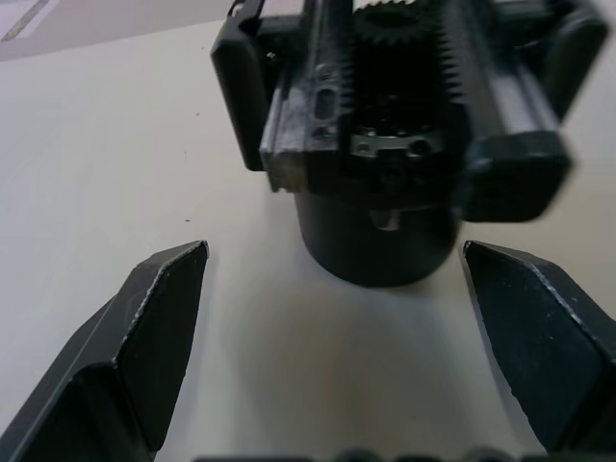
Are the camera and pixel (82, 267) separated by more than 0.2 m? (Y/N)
N
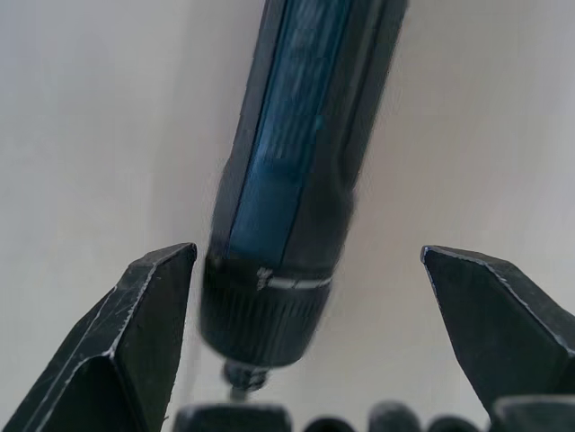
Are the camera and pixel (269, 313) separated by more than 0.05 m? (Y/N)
Y
